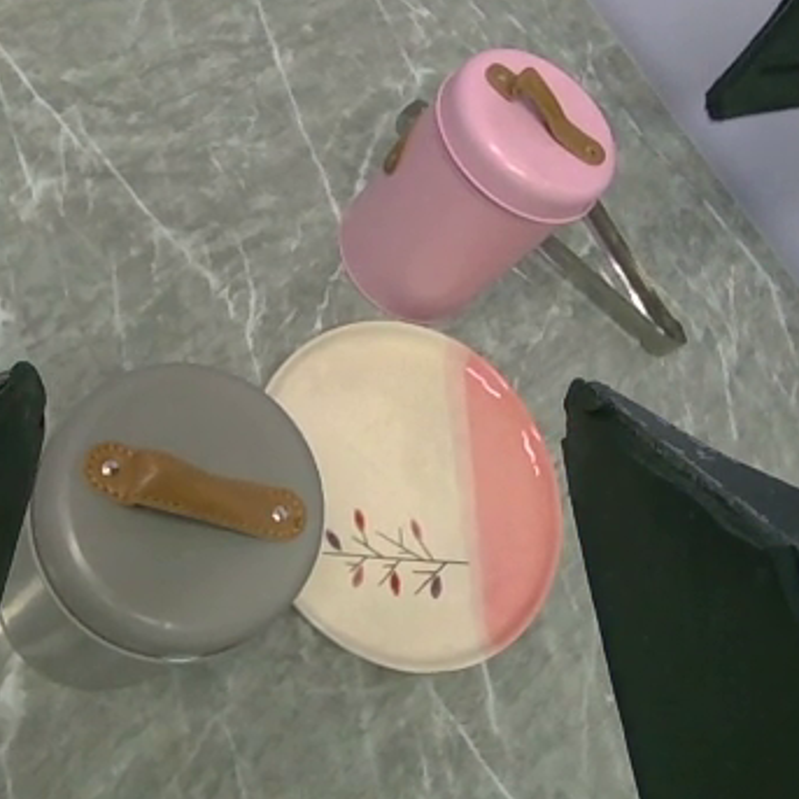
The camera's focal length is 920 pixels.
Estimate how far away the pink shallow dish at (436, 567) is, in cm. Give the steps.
Physical size: about 20.6 cm
Opposite edges: (398, 325), (443, 669)
Apparent size = sqrt((443 - 398)^2 + (669 - 325)^2) = 347 px
Depth = focal length * physical size / apparent size = 920 * 20.6 / 347 = 54.6 cm
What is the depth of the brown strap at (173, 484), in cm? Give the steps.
Physical size: about 8.2 cm
Opposite edges: (84, 463), (304, 517)
Apparent size = sqrt((304 - 84)^2 + (517 - 463)^2) = 227 px
Depth = focal length * physical size / apparent size = 920 * 8.2 / 227 = 33.2 cm
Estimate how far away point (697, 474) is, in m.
0.100
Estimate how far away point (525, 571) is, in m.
0.551
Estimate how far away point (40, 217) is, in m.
0.532
